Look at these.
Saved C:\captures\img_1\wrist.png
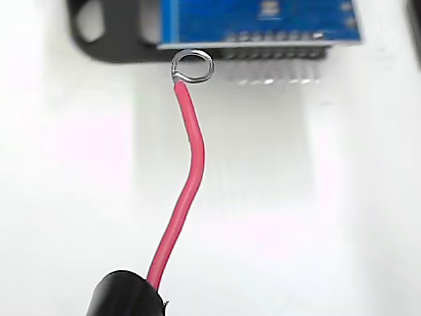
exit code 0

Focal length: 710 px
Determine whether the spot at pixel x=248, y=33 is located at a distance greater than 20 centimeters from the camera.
Yes.
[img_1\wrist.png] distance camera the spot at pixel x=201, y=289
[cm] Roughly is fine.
32 centimeters.
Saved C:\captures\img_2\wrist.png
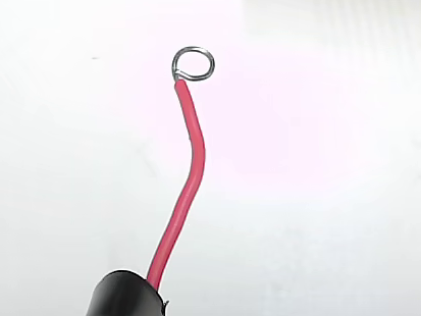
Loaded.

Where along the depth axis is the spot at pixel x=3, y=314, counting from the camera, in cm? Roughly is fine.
22 centimeters.
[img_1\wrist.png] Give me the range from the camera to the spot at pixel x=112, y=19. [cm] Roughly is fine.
36 centimeters.
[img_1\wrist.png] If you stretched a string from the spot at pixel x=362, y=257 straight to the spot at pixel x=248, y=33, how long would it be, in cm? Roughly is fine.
12 centimeters.
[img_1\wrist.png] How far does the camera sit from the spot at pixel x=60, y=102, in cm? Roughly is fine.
38 centimeters.
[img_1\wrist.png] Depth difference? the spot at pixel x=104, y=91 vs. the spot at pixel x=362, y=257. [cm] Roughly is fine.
5 centimeters.
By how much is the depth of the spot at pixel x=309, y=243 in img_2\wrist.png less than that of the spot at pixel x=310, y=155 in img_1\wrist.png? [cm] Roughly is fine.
12 centimeters.
